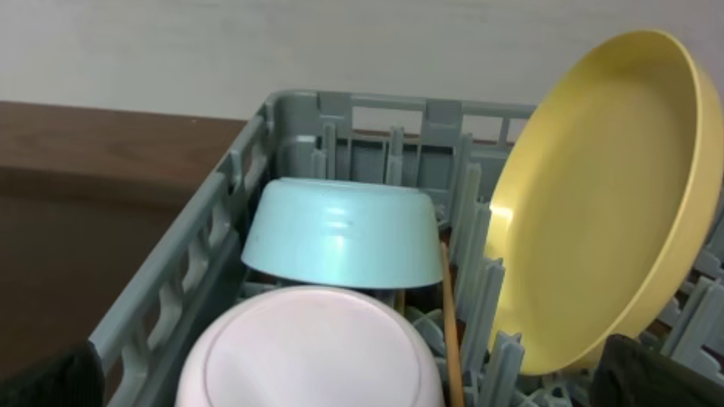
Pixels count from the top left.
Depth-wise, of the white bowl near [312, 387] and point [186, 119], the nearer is the white bowl near [312, 387].
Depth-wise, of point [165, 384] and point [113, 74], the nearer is point [165, 384].
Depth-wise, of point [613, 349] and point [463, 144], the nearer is point [613, 349].
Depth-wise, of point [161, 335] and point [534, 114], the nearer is point [161, 335].
